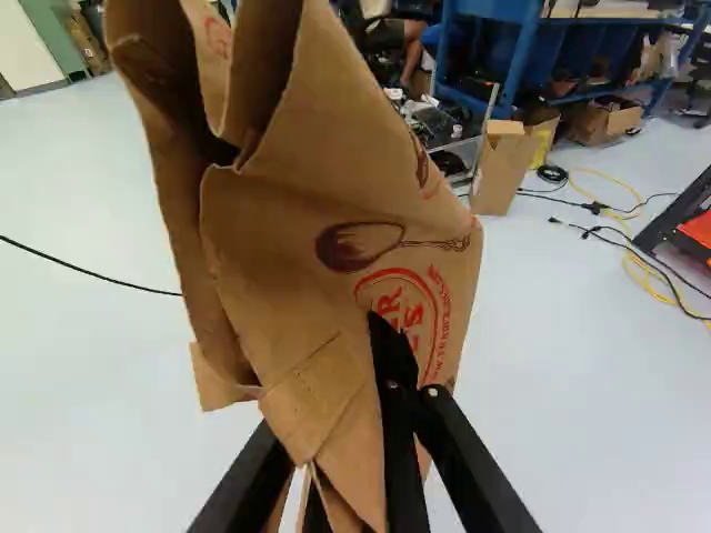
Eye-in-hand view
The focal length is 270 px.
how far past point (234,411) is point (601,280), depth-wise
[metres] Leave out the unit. 0.31
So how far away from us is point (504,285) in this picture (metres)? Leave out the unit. 1.23
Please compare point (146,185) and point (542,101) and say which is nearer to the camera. point (542,101)
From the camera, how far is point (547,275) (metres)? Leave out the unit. 1.26
